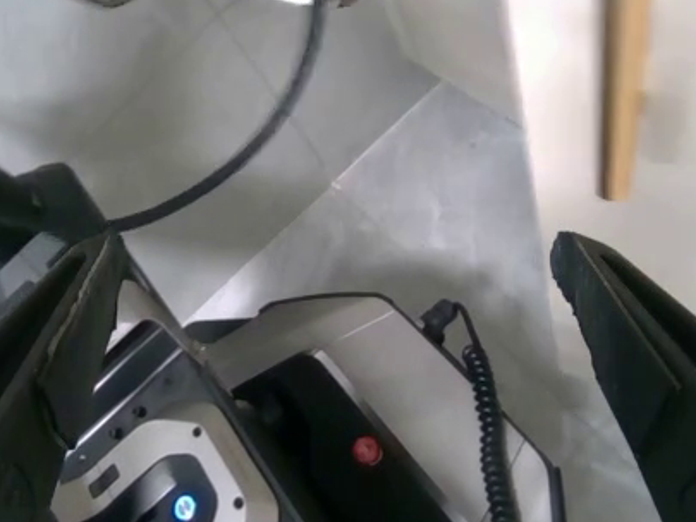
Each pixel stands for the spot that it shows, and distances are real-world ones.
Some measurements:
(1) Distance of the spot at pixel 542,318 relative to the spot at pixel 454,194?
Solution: About 22.4 cm
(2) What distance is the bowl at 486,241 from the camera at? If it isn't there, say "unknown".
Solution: unknown
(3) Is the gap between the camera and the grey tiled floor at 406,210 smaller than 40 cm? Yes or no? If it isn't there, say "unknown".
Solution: No
